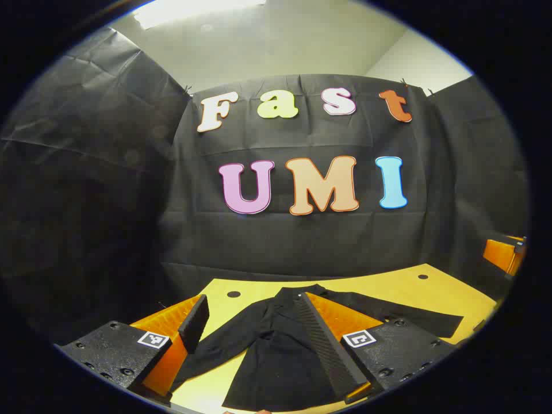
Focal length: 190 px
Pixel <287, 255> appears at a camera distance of 87 centimeters.
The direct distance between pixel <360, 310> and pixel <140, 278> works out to 94 centimeters.
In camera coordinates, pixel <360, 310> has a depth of 43 centimeters.
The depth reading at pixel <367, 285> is 59 centimeters.
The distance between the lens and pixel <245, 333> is 36 centimeters.
